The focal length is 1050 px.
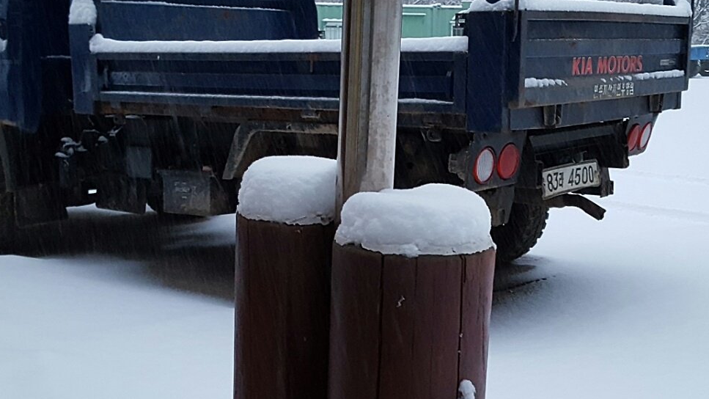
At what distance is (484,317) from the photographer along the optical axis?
171 cm

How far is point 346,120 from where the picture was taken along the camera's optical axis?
181 centimetres

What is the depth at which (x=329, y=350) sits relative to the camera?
1796 millimetres

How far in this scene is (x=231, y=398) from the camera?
12.5ft

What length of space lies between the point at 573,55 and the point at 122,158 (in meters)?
2.70

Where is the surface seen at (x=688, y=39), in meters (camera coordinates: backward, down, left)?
(-5.82, -0.88, -1.85)

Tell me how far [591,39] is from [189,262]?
2.90 metres

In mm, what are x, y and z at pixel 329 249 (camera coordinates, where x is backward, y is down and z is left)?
(-1838, 88, 43)

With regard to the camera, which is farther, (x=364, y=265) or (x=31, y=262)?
(x=31, y=262)

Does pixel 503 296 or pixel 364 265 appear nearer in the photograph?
pixel 364 265

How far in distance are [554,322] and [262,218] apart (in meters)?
3.40

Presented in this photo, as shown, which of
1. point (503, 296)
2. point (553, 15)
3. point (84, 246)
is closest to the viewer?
point (553, 15)

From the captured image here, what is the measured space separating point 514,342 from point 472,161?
0.84m

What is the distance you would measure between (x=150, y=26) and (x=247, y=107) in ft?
4.95

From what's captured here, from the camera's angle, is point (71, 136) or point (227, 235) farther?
point (227, 235)

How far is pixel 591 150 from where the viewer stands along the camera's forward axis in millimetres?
5626

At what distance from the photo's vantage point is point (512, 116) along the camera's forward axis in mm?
4382

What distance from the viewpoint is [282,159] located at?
6.62 feet

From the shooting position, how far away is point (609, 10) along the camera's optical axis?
4950 mm

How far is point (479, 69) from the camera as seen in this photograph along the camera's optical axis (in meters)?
4.33

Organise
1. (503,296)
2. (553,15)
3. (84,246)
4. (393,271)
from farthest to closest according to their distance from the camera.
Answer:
(84,246) > (503,296) > (553,15) > (393,271)

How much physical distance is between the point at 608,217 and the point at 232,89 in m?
3.94

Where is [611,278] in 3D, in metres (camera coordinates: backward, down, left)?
(-6.02, 0.45, -1.47)
